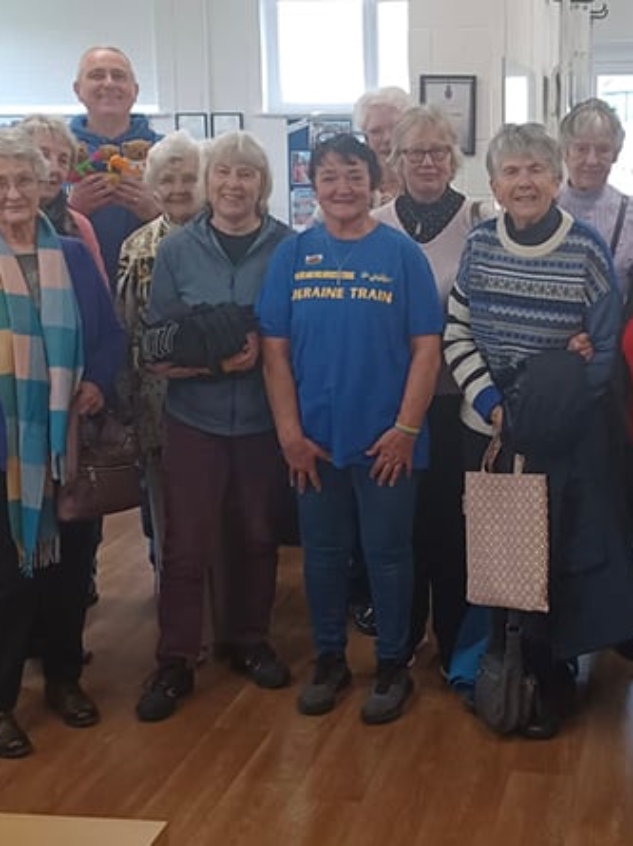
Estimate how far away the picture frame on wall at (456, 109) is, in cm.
480.1
